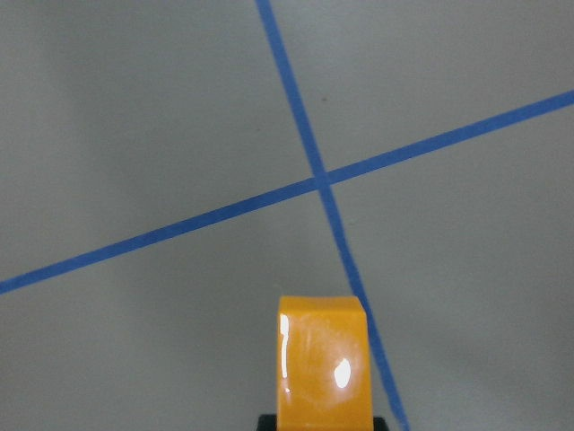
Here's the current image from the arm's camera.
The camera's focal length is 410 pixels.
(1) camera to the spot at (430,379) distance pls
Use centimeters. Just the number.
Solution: 32.6
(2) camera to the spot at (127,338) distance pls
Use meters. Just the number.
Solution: 0.337
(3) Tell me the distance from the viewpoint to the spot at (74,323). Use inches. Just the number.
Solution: 13.3
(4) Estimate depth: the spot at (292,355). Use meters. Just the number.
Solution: 0.144
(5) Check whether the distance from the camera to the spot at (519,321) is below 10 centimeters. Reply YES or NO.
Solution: NO
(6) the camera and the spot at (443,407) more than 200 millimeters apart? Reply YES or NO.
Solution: YES
